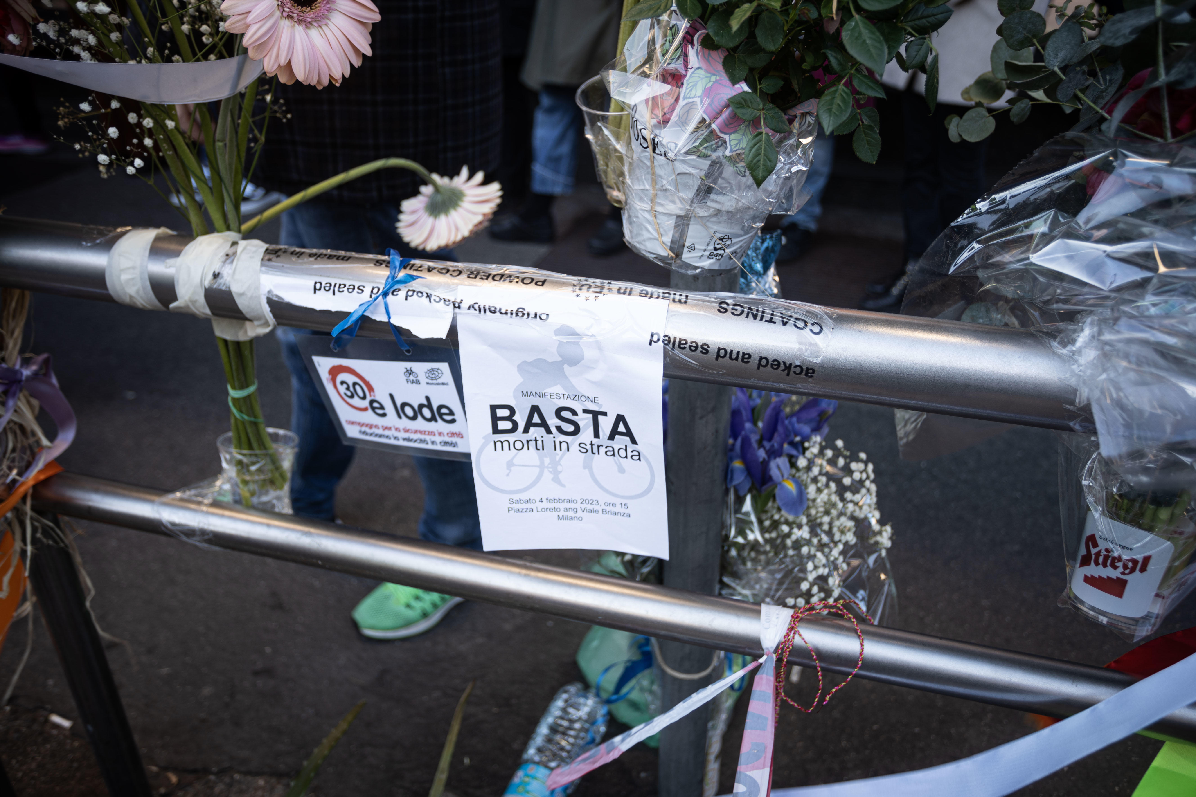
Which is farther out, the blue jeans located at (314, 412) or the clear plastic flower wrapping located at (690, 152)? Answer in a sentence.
I think the blue jeans.
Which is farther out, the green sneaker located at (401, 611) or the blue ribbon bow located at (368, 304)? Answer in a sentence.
I think the green sneaker.
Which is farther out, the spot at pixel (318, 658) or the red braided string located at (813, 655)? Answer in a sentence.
I think the spot at pixel (318, 658).
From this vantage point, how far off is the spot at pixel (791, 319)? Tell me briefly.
Roughly 82.7cm from the viewpoint.
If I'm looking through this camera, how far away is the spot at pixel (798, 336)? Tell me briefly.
81.5cm or so.
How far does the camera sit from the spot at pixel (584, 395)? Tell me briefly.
87.5cm from the camera.
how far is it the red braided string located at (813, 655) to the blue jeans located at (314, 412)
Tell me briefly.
Approximately 112.0cm.
